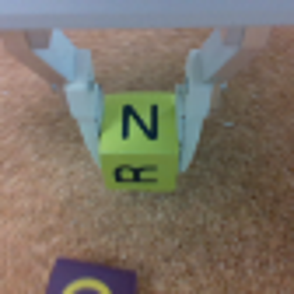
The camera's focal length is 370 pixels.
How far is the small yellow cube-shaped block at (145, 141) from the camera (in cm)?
16.2
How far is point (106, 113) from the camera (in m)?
0.167
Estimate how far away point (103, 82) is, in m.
0.259
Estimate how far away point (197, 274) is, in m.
0.188
